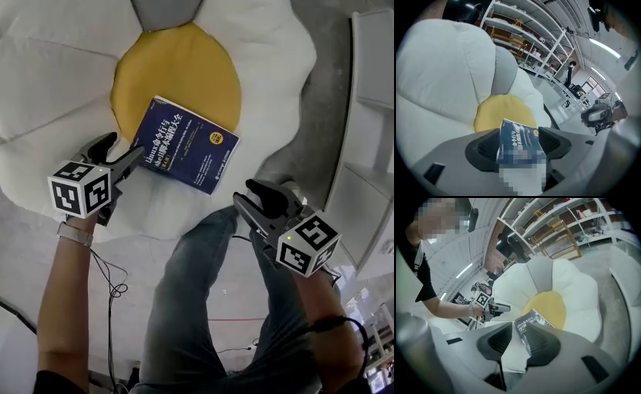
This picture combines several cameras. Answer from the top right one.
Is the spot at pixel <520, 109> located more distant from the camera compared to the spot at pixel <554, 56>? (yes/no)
No.
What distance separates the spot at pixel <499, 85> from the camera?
It's 35.5 cm away.
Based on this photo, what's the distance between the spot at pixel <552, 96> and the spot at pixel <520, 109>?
61.4 cm or so.
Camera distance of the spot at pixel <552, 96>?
Depth: 75.6 cm.
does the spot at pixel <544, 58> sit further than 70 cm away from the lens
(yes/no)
Yes.
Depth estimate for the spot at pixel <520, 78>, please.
44.1 cm or so.
